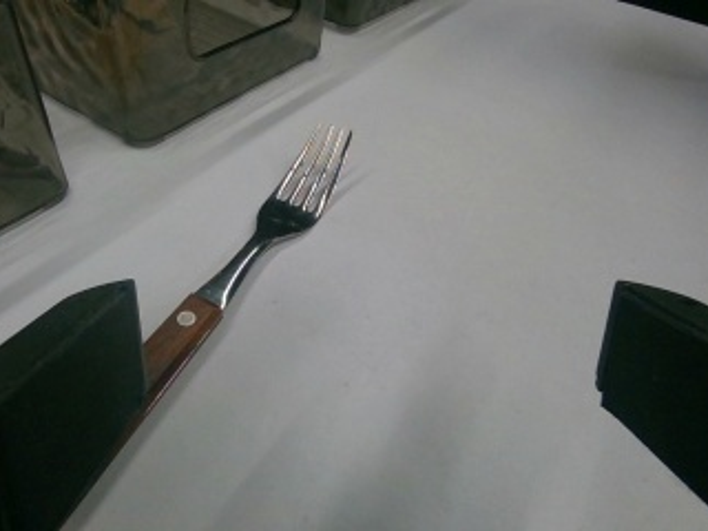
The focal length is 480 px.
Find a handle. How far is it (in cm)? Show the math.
Position in the image: (171, 348)
Opposite edges: (153, 333), (187, 361)
Size in pixels = √((187 - 153)² + (361 - 333)²) = 44 px
Real size ≈ 1.4 cm
Distance from the camera = focal length × real size / size in pixels = 480 × 1.4 / 44 = 15.3 cm
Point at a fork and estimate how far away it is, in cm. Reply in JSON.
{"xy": [295, 204], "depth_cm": 20.7}
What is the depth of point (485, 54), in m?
0.350
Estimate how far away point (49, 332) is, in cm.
6.4
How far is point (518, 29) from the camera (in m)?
0.390
